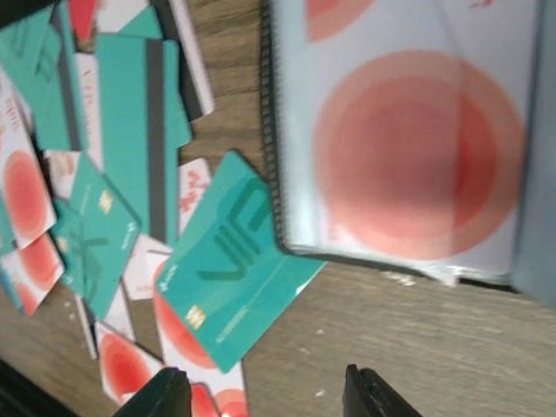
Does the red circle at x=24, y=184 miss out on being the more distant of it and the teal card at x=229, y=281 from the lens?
no

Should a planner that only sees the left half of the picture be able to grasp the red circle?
yes

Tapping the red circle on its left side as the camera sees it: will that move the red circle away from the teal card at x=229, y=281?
no

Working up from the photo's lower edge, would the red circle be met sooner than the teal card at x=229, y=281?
no

